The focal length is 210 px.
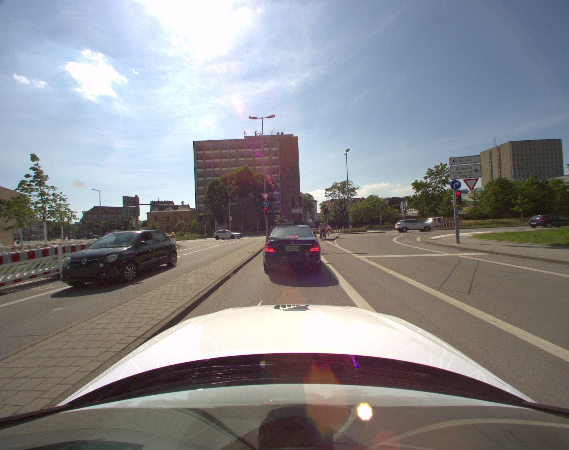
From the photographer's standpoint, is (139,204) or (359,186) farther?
(359,186)

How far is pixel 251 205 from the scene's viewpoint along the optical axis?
59162 millimetres

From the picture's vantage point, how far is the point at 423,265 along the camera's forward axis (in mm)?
7461

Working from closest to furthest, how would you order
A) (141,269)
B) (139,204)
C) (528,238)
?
(141,269) → (528,238) → (139,204)

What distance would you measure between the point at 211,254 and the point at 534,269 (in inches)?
512

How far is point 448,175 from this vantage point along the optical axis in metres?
12.9

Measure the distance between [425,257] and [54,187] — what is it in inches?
762

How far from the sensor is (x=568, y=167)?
5643cm

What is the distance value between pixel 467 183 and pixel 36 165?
2428 centimetres

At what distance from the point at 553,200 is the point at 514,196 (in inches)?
487

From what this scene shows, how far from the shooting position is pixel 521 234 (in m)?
14.2

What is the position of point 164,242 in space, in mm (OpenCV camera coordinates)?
(-4961, 742, 8542)

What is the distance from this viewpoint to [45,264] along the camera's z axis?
11547mm

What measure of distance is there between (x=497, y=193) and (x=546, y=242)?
59188 mm

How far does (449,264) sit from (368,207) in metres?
43.1

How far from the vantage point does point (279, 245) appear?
6.11 m

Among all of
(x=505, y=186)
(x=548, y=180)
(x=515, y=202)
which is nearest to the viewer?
(x=515, y=202)

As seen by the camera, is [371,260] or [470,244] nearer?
[371,260]

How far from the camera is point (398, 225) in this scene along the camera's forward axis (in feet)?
91.5

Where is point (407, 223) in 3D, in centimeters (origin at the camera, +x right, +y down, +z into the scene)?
(1546, -5, 2772)

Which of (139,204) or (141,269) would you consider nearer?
(141,269)

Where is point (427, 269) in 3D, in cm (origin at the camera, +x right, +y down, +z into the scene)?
(444, 145, 680)

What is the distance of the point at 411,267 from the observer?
7.08m
